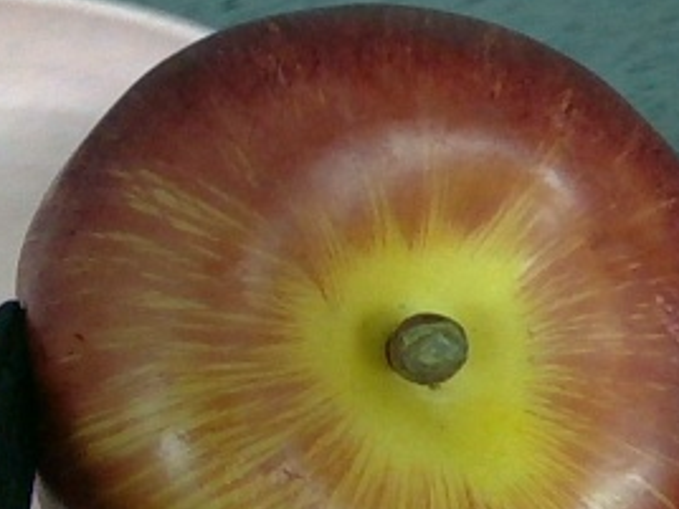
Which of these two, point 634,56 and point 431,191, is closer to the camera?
point 431,191

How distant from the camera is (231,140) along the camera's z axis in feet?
0.297

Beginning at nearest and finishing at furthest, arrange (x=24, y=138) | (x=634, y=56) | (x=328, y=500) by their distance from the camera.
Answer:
(x=328, y=500) < (x=24, y=138) < (x=634, y=56)

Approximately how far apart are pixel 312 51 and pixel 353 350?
0.093 ft

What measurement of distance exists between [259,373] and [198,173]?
0.019 metres

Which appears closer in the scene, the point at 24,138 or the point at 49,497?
the point at 49,497

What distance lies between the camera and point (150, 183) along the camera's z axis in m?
0.091

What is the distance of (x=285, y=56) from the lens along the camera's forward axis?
9.4cm

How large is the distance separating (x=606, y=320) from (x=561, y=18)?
18.2 centimetres

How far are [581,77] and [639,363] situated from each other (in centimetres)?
2.9

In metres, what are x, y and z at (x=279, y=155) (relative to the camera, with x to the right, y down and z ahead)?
(-0.005, -0.009, 0.090)

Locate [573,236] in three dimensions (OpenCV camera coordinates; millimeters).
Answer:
(21, -2, 92)

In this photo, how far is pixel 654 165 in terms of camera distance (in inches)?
3.81

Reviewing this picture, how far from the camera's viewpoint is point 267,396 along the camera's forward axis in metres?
0.086

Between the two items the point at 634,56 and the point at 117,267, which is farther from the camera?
the point at 634,56

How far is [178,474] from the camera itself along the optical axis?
85mm

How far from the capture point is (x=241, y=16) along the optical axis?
23.2cm

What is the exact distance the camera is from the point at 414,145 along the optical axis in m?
0.091

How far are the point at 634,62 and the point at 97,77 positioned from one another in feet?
0.457

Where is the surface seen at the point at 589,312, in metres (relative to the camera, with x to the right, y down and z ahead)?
(0.022, 0.005, 0.091)

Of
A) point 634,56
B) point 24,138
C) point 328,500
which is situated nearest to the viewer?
point 328,500

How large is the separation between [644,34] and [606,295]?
190 millimetres

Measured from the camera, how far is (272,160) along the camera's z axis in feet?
0.294
